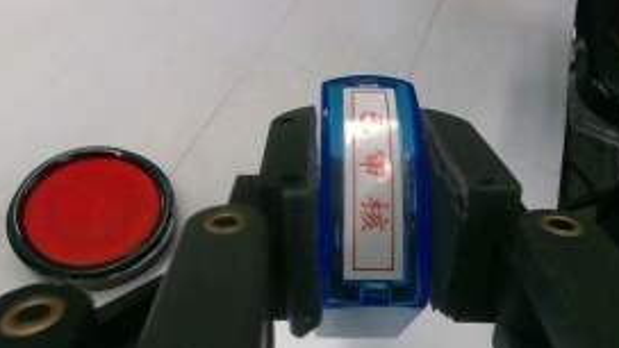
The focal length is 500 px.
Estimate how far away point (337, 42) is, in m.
0.328
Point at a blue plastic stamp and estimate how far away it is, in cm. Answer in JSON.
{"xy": [374, 203], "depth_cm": 9.8}
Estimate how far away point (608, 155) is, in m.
1.231
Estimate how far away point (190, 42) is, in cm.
30.3
